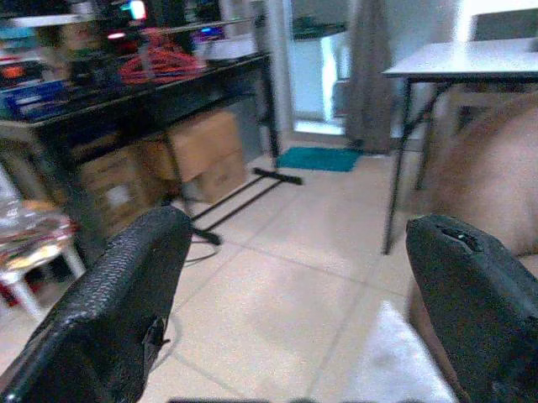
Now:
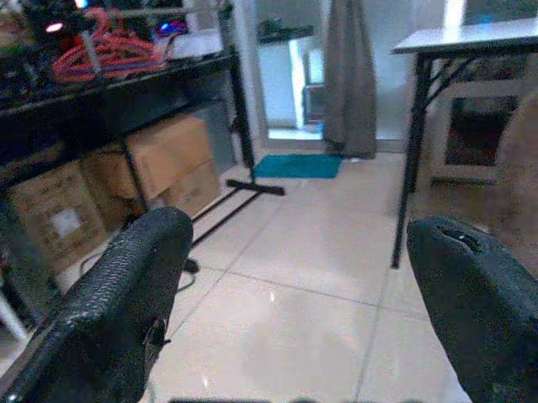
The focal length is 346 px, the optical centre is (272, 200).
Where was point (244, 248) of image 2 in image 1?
[261, 228]
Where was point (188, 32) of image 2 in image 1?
[225, 37]
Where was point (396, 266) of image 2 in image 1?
[386, 253]
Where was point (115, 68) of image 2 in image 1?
[163, 74]
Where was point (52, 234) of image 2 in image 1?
[106, 205]
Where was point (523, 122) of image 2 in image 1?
[461, 146]
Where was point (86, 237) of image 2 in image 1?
[132, 209]
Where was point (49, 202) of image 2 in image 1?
[105, 180]
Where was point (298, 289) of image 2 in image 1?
[301, 265]
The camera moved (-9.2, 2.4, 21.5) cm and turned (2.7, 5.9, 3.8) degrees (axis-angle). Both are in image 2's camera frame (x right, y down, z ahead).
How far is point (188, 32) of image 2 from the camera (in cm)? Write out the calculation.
Same point in image 1: (225, 37)
Lens distortion: small
Corrected for the turn = (225, 37) rotated by (-2.7, -5.9, -3.8) degrees = (179, 58)
Disparity in y = 58 − 32 = 26 px
Pixels from centre = 58 − 200 = -142 px
Depth = (focal length × move down − pixels from centre × move ahead) / disparity = (346 × 2.4 − (-142) × 21.5) / 26 = (830.4 − (-3053)) / 26 = 3883.4 / 26 = 149.4 cm
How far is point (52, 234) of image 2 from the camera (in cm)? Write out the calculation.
Same point in image 1: (106, 205)
Lens distortion: small
Corrected for the turn = (106, 205) rotated by (-2.7, -5.9, -3.8) degrees = (61, 235)
Disparity in x = 61 − 52 = 9 px, too small to triangulate
Depth by eye ≈ 129.0 cm
